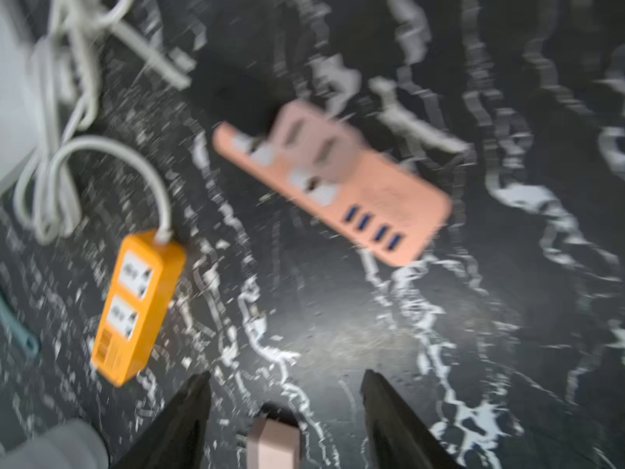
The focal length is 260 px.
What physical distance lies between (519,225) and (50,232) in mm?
428

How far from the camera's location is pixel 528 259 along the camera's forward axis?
184 mm

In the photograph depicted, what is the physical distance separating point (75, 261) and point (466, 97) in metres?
0.409

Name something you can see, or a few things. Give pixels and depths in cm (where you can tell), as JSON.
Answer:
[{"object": "pink plastic power strip", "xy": [334, 183]}, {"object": "small pink square adapter", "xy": [272, 445], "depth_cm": 22.5}]

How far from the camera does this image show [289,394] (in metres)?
0.242

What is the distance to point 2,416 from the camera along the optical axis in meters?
0.387

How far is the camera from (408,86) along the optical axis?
184mm

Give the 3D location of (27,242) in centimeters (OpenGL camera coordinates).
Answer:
(-36.8, -0.9, -30.2)

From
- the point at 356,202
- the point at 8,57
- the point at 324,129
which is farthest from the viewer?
the point at 8,57

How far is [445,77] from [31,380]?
60.7 centimetres

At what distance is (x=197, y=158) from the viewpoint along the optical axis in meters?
0.228

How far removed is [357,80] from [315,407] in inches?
10.01

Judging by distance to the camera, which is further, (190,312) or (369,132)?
(190,312)

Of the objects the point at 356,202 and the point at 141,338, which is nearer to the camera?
the point at 356,202

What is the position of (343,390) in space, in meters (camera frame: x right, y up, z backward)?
(0.025, -0.125, -0.229)

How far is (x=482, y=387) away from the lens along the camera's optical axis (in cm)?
20.2

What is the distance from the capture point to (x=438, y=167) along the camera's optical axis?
7.38 inches

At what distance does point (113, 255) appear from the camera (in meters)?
0.269
